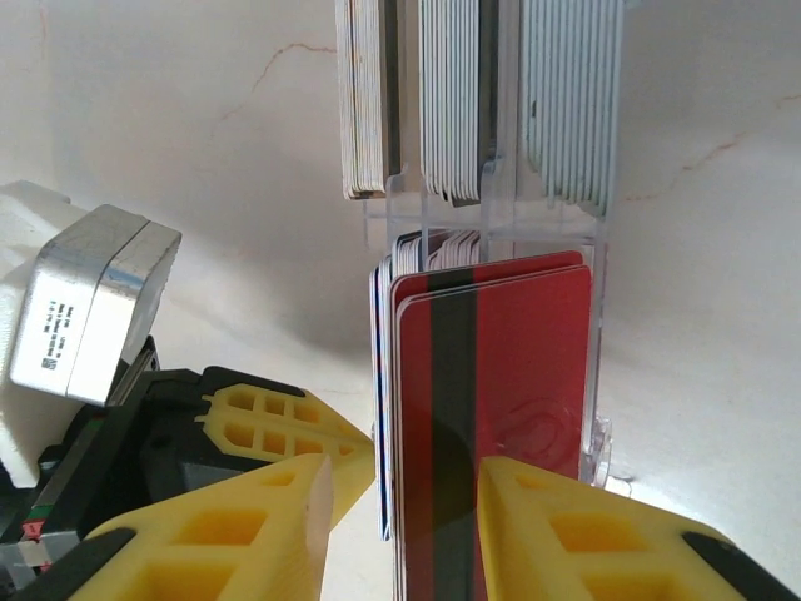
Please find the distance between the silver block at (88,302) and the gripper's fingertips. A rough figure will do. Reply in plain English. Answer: It's 8 cm.
